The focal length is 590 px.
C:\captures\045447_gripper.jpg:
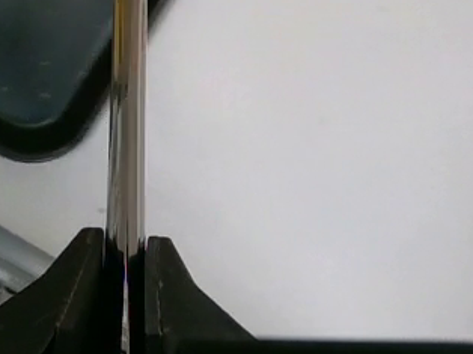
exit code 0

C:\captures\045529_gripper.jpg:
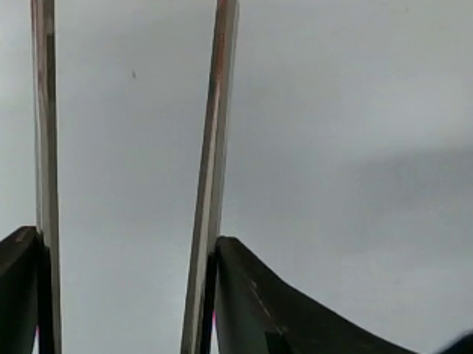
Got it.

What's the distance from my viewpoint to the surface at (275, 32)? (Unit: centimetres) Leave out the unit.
39.4
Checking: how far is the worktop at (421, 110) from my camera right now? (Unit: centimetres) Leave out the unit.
44.5
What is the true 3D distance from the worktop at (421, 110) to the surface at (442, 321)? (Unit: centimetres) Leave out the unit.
16.7
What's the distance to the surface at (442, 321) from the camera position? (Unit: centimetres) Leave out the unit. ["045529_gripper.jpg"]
48.5
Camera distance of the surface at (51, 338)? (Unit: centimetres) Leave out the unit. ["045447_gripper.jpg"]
7.7
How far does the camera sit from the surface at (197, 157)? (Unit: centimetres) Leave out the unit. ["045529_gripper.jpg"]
38.9
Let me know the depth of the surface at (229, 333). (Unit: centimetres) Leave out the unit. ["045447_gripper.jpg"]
8.5
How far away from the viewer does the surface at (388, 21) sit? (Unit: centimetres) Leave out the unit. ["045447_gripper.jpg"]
40.9
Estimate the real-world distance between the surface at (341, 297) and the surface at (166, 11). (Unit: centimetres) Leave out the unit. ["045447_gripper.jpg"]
26.6
